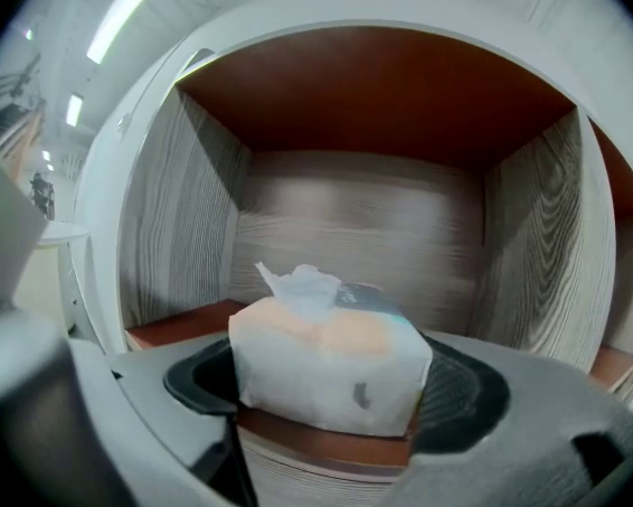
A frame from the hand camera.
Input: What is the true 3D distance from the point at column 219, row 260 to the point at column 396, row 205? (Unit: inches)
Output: 9 inches
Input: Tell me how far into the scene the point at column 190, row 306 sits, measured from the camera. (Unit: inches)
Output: 6 inches
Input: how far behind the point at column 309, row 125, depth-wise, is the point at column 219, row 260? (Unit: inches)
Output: 2 inches
